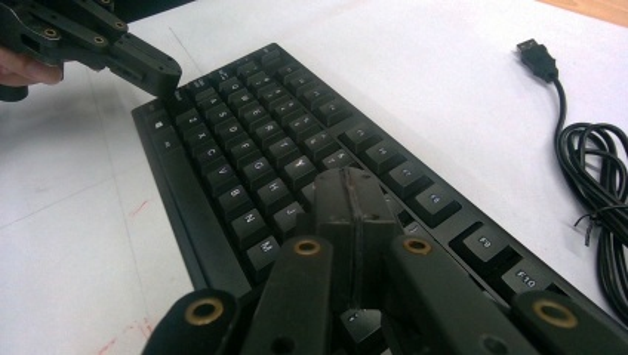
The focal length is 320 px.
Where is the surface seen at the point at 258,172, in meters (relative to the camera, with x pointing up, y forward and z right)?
(0.003, 0.176, -0.030)

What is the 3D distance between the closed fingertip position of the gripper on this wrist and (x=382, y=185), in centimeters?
5.8

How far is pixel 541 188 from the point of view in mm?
172

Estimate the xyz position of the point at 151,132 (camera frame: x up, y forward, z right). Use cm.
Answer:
(3.0, 21.5, -10.8)

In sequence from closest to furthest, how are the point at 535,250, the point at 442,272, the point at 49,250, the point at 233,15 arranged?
the point at 442,272, the point at 535,250, the point at 49,250, the point at 233,15

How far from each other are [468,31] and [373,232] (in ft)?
0.88

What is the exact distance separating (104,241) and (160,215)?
34 mm

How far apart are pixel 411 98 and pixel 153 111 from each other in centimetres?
18.4

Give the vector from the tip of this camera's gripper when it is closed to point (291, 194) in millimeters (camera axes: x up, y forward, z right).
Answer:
(-2, 53, -20)

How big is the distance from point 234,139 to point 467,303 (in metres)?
0.17

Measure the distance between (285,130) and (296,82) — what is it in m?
0.04

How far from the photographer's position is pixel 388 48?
271mm

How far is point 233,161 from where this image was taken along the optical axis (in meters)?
0.19

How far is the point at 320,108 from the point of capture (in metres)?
0.20

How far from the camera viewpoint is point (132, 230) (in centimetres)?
18.8

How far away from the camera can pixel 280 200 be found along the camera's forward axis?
16.3 centimetres

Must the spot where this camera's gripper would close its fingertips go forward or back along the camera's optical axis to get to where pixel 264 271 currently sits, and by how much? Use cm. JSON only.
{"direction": "forward", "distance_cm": 3.0}

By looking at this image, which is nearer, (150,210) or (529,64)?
(150,210)

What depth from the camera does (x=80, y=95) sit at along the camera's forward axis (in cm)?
28.8

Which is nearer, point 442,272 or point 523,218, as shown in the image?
point 442,272

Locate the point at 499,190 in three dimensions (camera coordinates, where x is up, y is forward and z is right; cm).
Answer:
(-0.7, 17.5, 10.2)

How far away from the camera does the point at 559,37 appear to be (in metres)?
0.25

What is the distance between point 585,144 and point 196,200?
214mm

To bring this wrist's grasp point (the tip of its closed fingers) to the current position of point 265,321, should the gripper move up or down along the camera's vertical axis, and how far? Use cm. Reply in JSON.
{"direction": "down", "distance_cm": 1.6}

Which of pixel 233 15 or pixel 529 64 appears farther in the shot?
pixel 233 15

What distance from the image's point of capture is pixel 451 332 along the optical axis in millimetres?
48

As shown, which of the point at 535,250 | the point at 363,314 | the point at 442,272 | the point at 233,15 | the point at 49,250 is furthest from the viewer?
the point at 233,15
